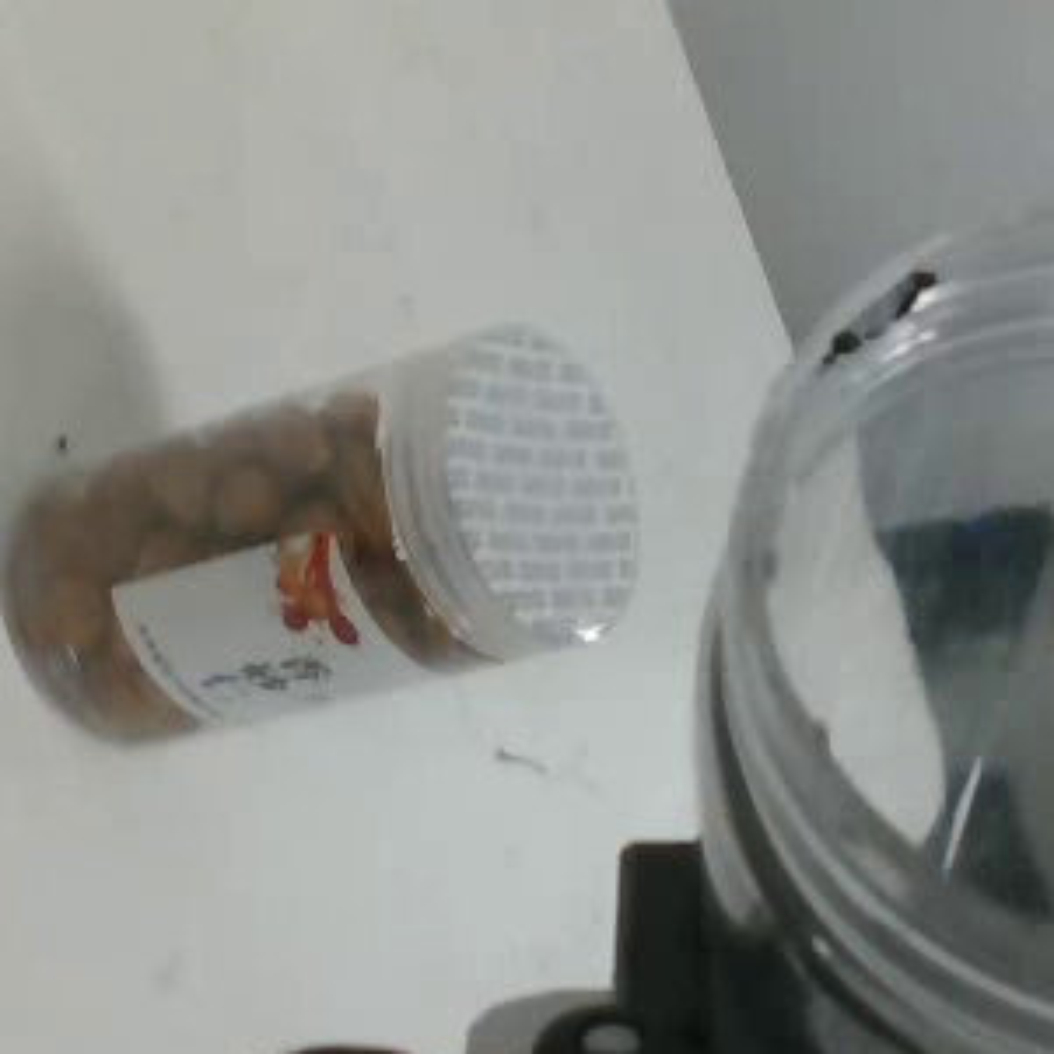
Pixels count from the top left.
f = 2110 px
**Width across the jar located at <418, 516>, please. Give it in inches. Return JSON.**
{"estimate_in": 2.3}

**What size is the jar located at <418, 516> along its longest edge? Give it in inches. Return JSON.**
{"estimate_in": 5.2}

